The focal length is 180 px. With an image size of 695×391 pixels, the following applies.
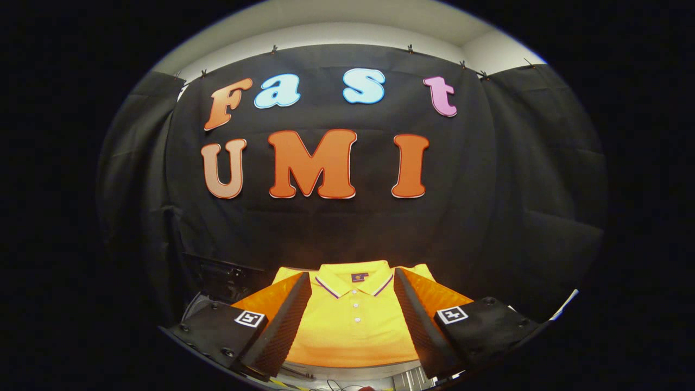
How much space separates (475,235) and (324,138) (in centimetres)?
101.1

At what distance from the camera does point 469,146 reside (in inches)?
28.73

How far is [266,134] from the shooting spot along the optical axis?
2.212 feet

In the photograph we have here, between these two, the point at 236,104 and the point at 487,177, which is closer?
the point at 236,104

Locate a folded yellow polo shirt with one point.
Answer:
(352, 326)

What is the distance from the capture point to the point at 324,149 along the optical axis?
2.300 ft

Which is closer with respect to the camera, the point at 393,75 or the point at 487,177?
the point at 393,75

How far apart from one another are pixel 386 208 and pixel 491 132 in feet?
2.809

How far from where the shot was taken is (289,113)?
2.178 feet

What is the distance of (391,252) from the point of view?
0.804m

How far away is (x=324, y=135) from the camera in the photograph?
69.1 centimetres

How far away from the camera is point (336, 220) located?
0.764 metres

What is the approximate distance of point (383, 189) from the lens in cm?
74.6

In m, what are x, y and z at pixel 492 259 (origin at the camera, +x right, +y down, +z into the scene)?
(0.934, 0.470, 0.799)

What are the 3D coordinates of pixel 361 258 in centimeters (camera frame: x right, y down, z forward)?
(4.3, 33.6, 80.4)

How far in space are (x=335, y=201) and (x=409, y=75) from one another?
2.795 feet

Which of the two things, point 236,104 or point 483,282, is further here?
point 483,282

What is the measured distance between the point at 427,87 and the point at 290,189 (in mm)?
915
